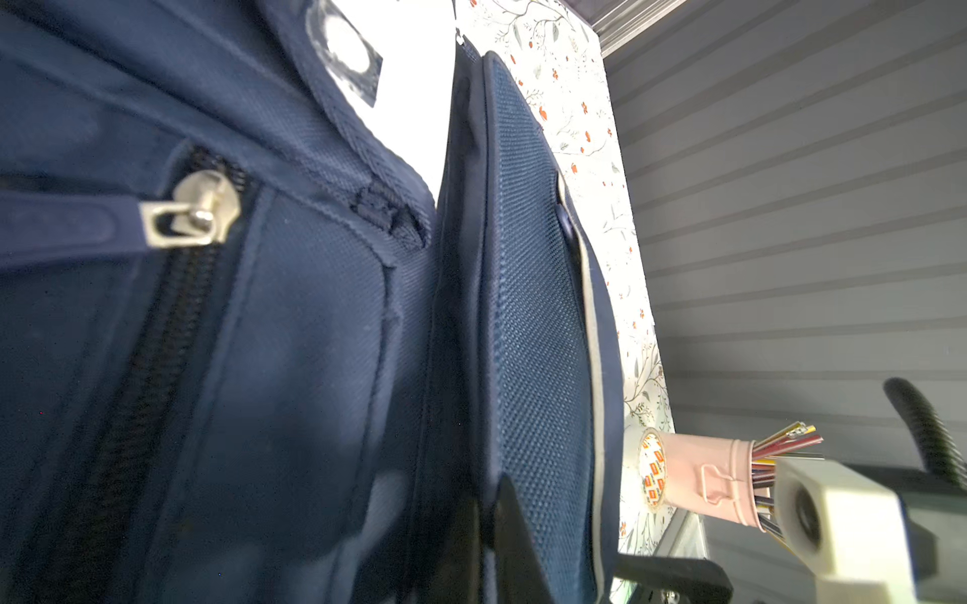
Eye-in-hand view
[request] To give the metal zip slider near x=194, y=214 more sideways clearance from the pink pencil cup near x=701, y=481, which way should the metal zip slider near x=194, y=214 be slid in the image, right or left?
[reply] left
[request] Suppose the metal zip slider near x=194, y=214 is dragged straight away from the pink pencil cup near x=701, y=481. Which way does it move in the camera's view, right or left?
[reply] left
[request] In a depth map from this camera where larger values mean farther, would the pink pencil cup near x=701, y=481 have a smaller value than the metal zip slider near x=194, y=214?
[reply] no
